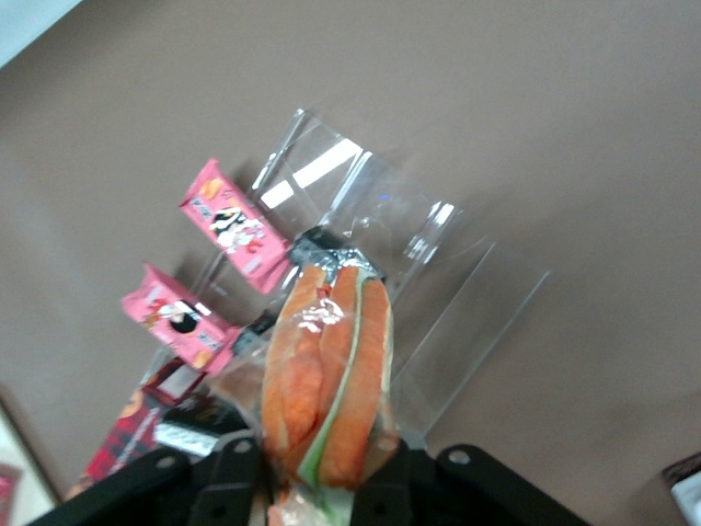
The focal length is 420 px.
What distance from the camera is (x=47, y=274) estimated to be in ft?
1.595

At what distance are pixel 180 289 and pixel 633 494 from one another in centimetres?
52.9

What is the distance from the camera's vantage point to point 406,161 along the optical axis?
0.425 meters

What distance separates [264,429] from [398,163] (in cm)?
34.6

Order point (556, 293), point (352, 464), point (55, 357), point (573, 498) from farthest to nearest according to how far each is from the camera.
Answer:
1. point (55, 357)
2. point (573, 498)
3. point (556, 293)
4. point (352, 464)

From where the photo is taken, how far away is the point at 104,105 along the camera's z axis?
45.0 centimetres

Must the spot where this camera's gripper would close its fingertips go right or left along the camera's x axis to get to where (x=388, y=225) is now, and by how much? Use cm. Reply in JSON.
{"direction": "right", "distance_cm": 4.4}

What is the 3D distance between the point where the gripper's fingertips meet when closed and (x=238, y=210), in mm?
267

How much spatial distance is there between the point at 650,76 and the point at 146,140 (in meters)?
0.505

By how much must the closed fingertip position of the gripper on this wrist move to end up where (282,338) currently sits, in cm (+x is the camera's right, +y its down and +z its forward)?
(-1.8, -2.5, 0.5)

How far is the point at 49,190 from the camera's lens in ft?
1.544

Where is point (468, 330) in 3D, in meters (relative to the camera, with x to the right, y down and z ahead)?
(0.119, 0.070, 0.445)

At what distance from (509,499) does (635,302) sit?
1.377 feet

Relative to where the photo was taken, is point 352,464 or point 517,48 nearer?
point 352,464

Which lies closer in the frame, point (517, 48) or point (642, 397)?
point (517, 48)

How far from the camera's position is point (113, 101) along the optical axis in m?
0.448

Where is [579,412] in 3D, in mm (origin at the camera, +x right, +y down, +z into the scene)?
(240, 159, 447)

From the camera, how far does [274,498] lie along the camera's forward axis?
0.378 ft

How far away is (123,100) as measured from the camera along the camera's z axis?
0.447m

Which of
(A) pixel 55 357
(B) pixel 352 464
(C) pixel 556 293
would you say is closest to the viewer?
(B) pixel 352 464

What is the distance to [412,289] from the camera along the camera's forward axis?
1.458 feet

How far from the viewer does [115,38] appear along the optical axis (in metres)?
0.438

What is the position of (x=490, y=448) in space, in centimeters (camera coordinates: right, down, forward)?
(14.9, 20.5, 46.3)

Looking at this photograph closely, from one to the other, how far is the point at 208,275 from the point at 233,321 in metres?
0.058

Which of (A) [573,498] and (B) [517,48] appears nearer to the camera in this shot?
(B) [517,48]

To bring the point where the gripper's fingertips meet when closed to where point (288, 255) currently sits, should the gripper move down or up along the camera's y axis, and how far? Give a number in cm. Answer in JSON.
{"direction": "up", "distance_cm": 5.9}

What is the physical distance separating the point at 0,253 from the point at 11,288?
0.042 metres
